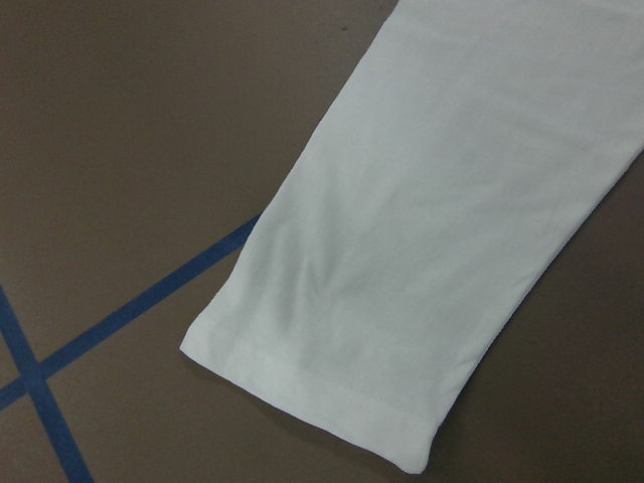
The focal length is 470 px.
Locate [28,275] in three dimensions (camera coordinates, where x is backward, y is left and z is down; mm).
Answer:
(-258, 162, 17)

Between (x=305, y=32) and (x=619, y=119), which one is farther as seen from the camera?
(x=305, y=32)

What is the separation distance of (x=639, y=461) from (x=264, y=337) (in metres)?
0.181

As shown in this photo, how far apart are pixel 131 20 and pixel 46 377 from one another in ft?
0.769

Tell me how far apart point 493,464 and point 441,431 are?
0.088ft

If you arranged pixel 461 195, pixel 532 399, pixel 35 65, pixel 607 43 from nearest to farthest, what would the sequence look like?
pixel 532 399
pixel 461 195
pixel 607 43
pixel 35 65

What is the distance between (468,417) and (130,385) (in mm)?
166

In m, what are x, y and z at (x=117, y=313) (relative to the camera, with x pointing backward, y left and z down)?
(-0.247, 0.108, 0.037)

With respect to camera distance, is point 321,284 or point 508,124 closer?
point 321,284

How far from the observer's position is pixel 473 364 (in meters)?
0.225

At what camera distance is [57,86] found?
30.2 cm

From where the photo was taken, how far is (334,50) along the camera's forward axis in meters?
0.297

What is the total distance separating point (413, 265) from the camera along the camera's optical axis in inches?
9.63

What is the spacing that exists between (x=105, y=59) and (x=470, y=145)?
239 millimetres

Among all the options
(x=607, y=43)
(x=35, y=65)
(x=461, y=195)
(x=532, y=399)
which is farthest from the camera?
(x=35, y=65)

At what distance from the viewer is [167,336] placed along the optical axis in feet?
0.792

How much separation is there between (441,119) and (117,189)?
0.635 feet

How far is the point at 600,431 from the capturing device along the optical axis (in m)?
0.213

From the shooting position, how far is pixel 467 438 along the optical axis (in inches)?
8.54

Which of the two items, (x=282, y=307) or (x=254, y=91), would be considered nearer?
(x=282, y=307)

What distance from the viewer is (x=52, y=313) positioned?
249 millimetres

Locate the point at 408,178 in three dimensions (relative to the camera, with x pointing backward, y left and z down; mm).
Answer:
(-262, -48, -37)

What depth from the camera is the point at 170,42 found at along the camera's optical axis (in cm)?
30.8
